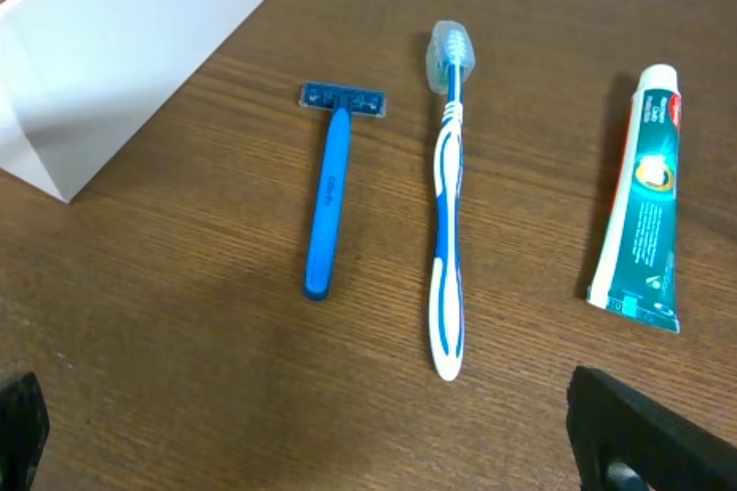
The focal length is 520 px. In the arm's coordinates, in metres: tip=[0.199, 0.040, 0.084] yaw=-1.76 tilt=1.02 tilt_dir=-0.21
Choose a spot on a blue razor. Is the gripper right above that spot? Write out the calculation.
Blue razor: at (346, 101)
Where the gripper would land: (281, 474)
Error right in the image ≈ 0.028 m
Error up in the image ≈ 0.167 m
Image right, in the arm's axes = (cos(yaw), sin(yaw)) = (cos(-1.76), sin(-1.76)) = (-0.188, -0.982)
Image up, in the arm's axes = (-sin(yaw), cos(yaw)) = (0.982, -0.188)
Move = error right * image right + error up * image up = 0.028 * (-0.188, -0.982) + 0.167 * (0.982, -0.188) = (0.159, -0.059) m
New position = tip + move = (0.199, 0.040) + (0.159, -0.059) = (0.358, -0.019) m
Length of the move = sqrt(0.159^2 + (-0.059)^2) = 0.170 m
Lined up (within 0.02 m)? 0.170 >= 0.02, so no
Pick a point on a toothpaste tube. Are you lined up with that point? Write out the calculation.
Toothpaste tube: at (634, 279)
Where the gripper would land: (281, 474)
Error right in the image ≈ 0.141 m
Error up in the image ≈ 0.071 m
Image right, in the arm's axes = (cos(yaw), sin(yaw)) = (cos(-1.76), sin(-1.76)) = (-0.188, -0.982)
Image up, in the arm's axes = (-sin(yaw), cos(yaw)) = (0.982, -0.188)
Move = error right * image right + error up * image up = 0.141 * (-0.188, -0.982) + 0.071 * (0.982, -0.188) = (0.043, -0.152) m
New position = tip + move = (0.199, 0.040) + (0.043, -0.152) = (0.242, -0.112) m
Length of the move = sqrt(0.043^2 + (-0.152)^2) = 0.158 m
Lined up (within 0.02 m)? 0.158 >= 0.02, so no
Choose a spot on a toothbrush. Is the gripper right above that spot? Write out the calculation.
Toothbrush: at (452, 54)
Where the gripper would land: (281, 474)
Error right in the image ≈ 0.081 m
Error up in the image ≈ 0.189 m
Image right, in the arm's axes = (cos(yaw), sin(yaw)) = (cos(-1.76), sin(-1.76)) = (-0.188, -0.982)
Image up, in the arm's axes = (-sin(yaw), cos(yaw)) = (0.982, -0.188)
Move = error right * image right + error up * image up = 0.081 * (-0.188, -0.982) + 0.189 * (0.982, -0.188) = (0.170, -0.115) m
New position = tip + move = (0.199, 0.040) + (0.170, -0.115) = (0.369, -0.075) m
Length of the move = sqrt(0.170^2 + (-0.115)^2) = 0.205 m
Lined up (within 0.02 m)? 0.205 >= 0.02, so no
